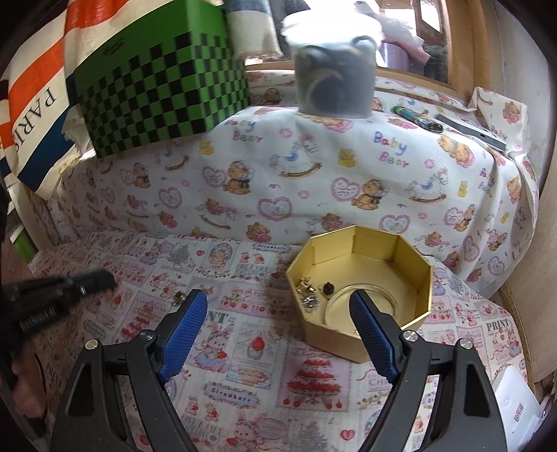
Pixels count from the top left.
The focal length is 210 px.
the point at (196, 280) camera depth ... 8.6 inches
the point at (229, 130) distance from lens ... 6.8 inches
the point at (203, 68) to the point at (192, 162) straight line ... 3.9 inches
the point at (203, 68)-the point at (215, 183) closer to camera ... the point at (203, 68)
